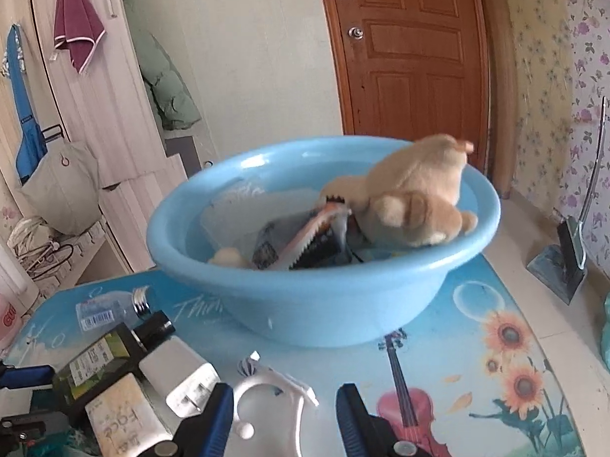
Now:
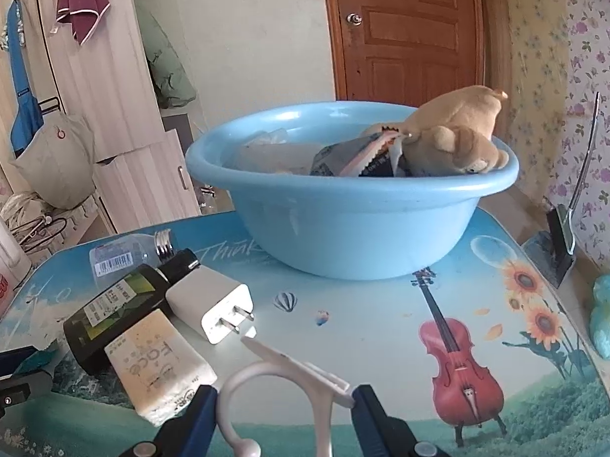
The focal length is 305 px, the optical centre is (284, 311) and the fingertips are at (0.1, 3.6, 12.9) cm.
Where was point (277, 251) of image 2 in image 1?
[241, 318]
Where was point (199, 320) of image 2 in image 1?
[165, 396]
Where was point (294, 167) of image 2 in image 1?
[250, 234]
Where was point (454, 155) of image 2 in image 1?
[405, 230]
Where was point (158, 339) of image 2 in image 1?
[127, 405]
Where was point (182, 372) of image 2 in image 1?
[144, 440]
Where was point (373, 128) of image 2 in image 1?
[325, 190]
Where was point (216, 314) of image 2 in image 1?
[181, 392]
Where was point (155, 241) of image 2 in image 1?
[133, 299]
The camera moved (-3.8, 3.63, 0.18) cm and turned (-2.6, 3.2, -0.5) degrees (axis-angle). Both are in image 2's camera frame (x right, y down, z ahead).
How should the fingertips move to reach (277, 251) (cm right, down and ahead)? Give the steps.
Same point in image 1: (241, 318)
Lens distortion: small
Without the rotation = (241, 318) rotated by (2.6, -3.2, 0.5) degrees = (223, 304)
Shift in x = 223 - 277 = -54 px
Pixels from centre = 223 - 284 = -61 px
Depth = (focal length × move right - pixels from centre × move ahead) / shift = (305 × (-3.8) - (-61) × 0.18) / (-54) = (-1159 - (-10.98)) / (-54) = -1148.02 / (-54) = 21.3 cm
Right of the camera = (x - centre x) × depth / focal length = (277 - 284) × 21.3 / 305 = -0.5 cm
Down from the camera = (y - centre y) × depth / focal length = (251 - 311) × 21.3 / 305 = -4.2 cm
From the fingertips = (right, down, depth) - fingertips = (-0.5, -4.2, 21.3) - (0.1, 3.6, 12.9) = (-0.6, -7.8, 8.4) cm
Between the fingers? no
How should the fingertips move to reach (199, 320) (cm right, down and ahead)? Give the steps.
Same point in image 1: (165, 396)
Lens distortion: too large to triangulate
Estimated depth ≈ 17.2 cm
Right of the camera ≈ -5.0 cm
Down from the camera ≈ 0.5 cm
From the fingertips = (right, down, depth) - fingertips = (-5.0, 0.5, 17.2) - (0.1, 3.6, 12.9) = (-5.1, -3.1, 4.3) cm
Between the fingers? no
